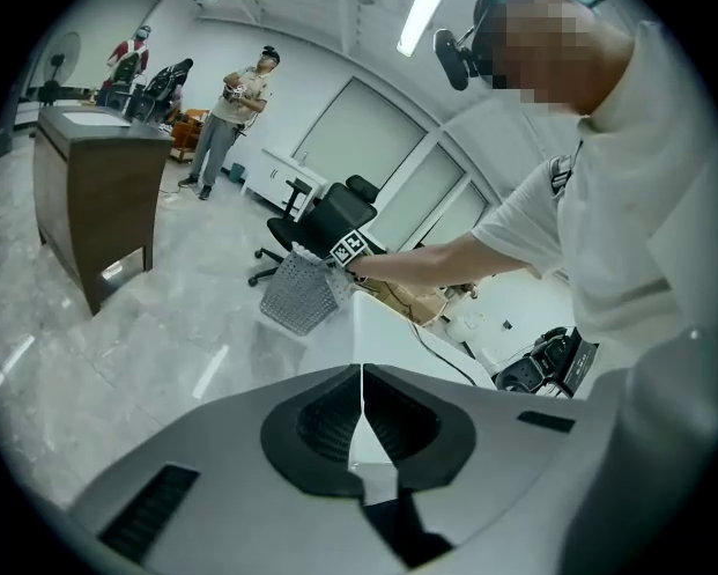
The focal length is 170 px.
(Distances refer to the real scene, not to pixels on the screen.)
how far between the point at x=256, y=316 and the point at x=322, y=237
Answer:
Approx. 84 centimeters.
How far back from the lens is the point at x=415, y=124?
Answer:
Approx. 217 centimeters.
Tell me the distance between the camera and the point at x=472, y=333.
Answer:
Approx. 327 centimeters.
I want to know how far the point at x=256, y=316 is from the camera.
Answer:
Approx. 102 centimeters.
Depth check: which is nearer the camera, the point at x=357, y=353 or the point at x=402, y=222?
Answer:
The point at x=357, y=353.
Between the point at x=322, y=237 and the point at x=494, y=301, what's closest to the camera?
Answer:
The point at x=322, y=237.
